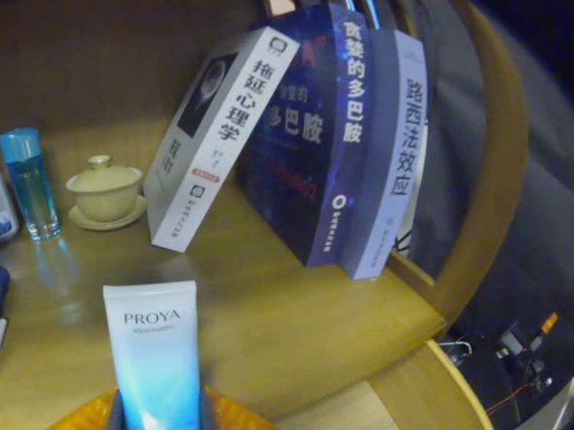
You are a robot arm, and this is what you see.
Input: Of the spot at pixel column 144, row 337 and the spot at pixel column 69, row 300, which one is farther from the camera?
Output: the spot at pixel column 69, row 300
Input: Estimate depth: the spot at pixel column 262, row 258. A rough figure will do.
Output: approximately 29 cm
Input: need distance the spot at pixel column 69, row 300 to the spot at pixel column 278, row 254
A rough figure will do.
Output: approximately 19 cm
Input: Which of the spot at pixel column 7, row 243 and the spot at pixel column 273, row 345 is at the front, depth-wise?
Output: the spot at pixel column 273, row 345
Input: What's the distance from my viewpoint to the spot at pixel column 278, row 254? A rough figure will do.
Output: approximately 30 cm
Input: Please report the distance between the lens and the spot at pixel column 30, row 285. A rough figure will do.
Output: approximately 19 cm
